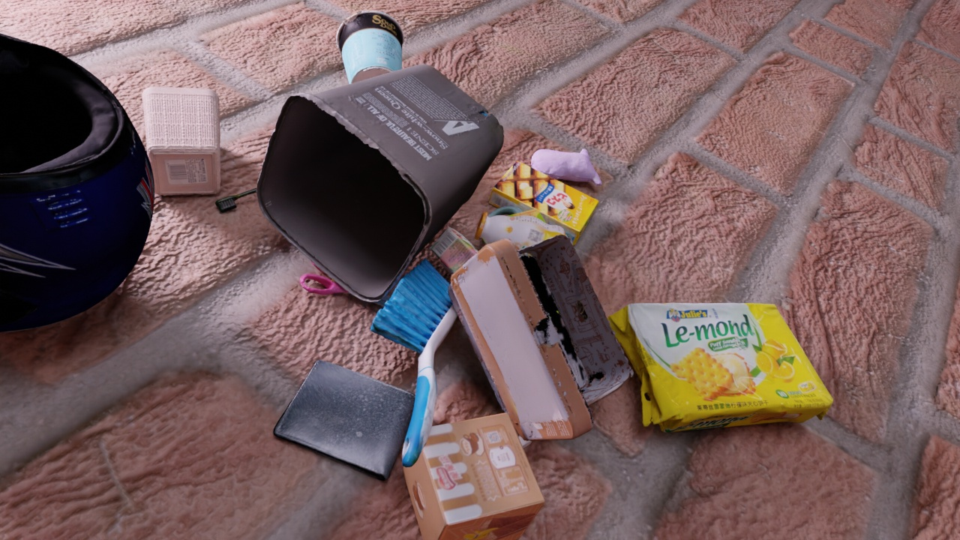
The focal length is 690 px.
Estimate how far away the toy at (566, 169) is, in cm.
106.6
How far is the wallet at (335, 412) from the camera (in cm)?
68.5
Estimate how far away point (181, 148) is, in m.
0.811
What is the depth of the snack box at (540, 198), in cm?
99.3
